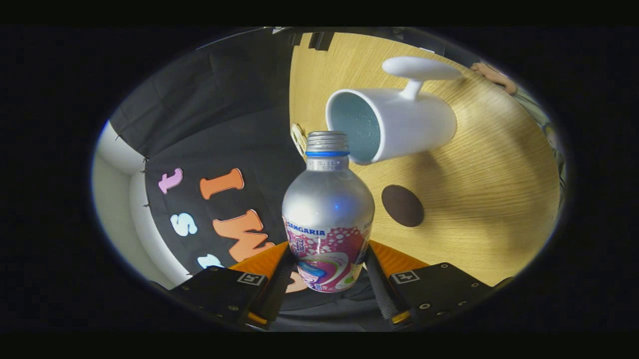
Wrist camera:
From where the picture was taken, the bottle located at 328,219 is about 8.9cm away.
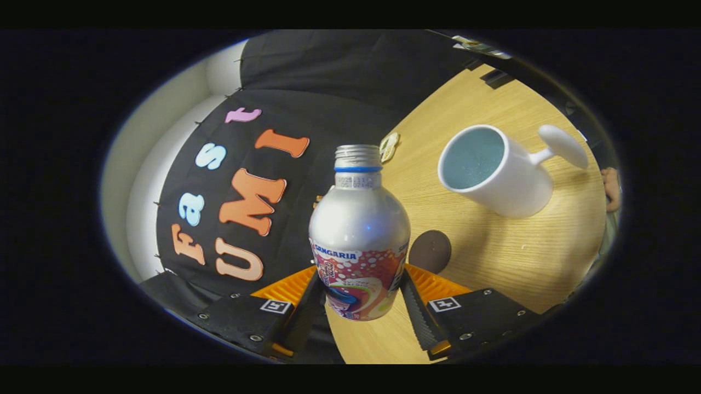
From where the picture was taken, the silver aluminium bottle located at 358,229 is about 8.9cm away.
